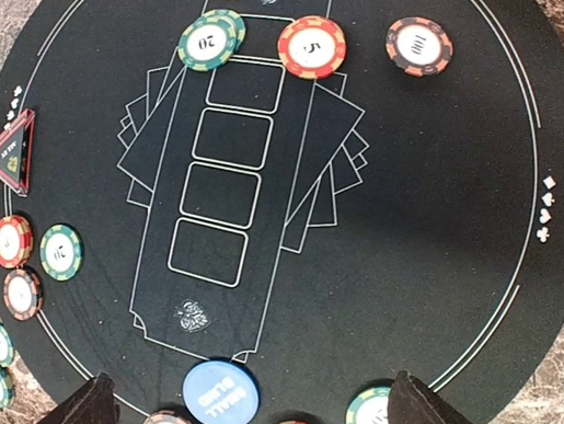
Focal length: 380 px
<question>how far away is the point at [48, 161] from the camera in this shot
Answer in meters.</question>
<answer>0.243</answer>
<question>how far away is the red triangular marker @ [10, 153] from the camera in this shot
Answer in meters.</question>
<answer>0.242</answer>
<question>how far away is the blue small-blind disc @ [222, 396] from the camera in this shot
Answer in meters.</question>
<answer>0.211</answer>
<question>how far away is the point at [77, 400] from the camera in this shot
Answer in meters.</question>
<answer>0.072</answer>
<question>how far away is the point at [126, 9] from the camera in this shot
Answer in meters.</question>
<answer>0.243</answer>
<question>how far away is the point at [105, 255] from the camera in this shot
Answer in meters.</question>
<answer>0.231</answer>
